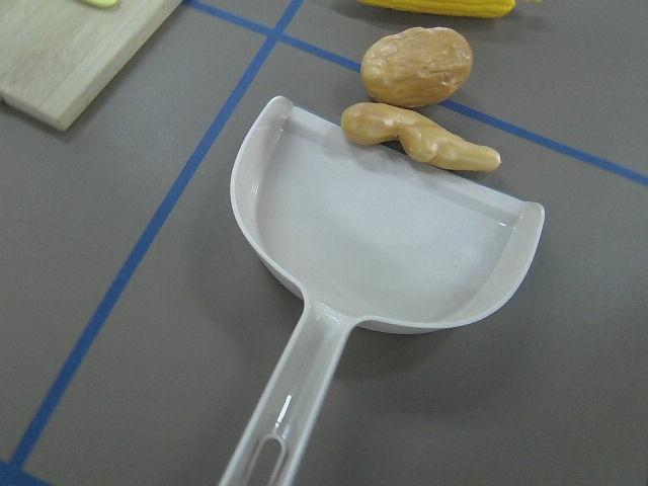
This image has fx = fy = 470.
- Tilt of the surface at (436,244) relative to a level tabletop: 0 deg
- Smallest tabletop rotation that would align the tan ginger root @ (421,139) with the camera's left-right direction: 19 deg
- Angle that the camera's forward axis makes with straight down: 22 deg
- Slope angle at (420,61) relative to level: 20 deg
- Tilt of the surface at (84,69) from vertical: 89 deg
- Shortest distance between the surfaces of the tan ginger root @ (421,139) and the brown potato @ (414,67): 12 mm
